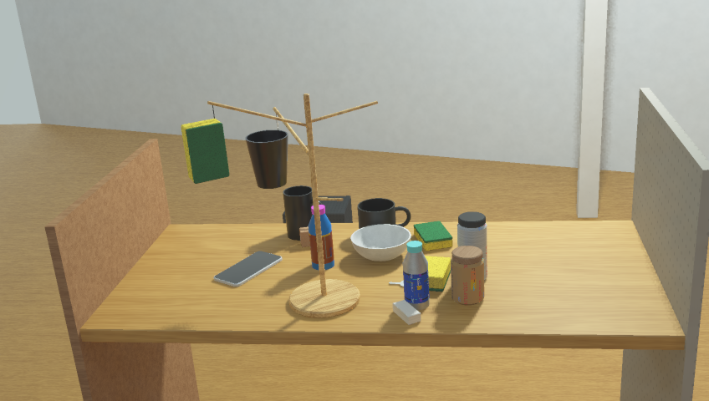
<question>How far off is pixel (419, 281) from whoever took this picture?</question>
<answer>around 1.60 m</answer>
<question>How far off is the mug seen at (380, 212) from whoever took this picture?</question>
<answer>around 1.91 m</answer>
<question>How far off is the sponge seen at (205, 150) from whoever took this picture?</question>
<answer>around 1.43 m</answer>
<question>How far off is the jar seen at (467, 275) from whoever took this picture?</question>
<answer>around 1.60 m</answer>
